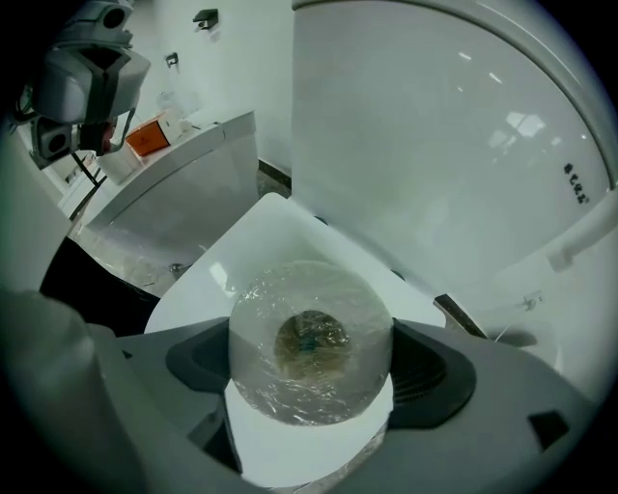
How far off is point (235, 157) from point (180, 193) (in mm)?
212

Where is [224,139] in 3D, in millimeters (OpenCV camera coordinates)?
(-255, -324, 340)

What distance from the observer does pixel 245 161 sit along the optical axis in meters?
0.46

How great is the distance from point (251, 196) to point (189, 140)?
34.3 centimetres

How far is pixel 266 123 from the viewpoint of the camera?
615 mm

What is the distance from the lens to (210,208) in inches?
18.85

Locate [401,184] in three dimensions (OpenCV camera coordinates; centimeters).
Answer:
(9.9, -6.9, 13.7)

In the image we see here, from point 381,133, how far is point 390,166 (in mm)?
35

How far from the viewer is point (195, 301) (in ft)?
0.55

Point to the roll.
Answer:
(311,343)

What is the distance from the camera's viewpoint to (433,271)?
179mm

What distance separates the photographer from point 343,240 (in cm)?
20.8

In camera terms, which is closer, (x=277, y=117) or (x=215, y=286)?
(x=215, y=286)

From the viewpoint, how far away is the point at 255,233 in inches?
8.42

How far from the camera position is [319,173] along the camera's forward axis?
206mm

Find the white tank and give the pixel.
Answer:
(435, 145)

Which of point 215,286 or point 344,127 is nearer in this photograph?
point 344,127

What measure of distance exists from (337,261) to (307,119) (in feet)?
0.63
